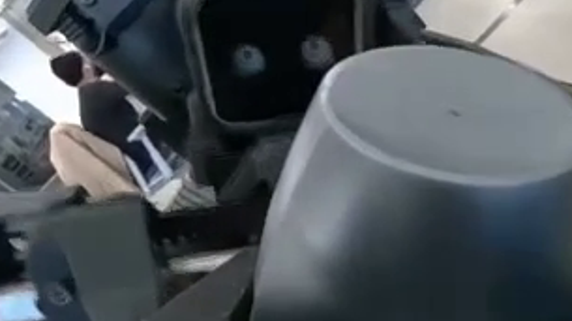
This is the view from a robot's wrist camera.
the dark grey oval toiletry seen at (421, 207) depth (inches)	2.7
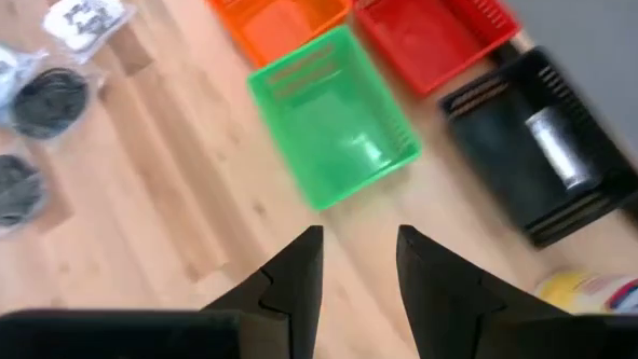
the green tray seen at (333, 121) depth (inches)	15.1
